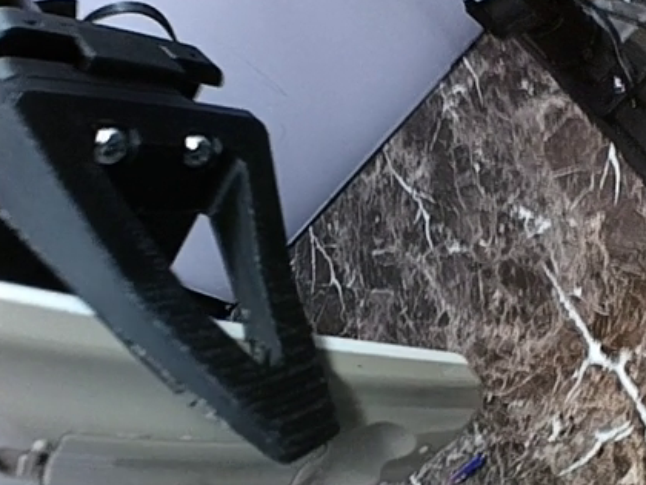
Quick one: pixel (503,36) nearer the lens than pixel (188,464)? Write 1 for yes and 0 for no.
0
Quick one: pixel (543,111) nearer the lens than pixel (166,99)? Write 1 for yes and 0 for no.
0
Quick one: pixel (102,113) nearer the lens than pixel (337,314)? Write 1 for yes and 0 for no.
1
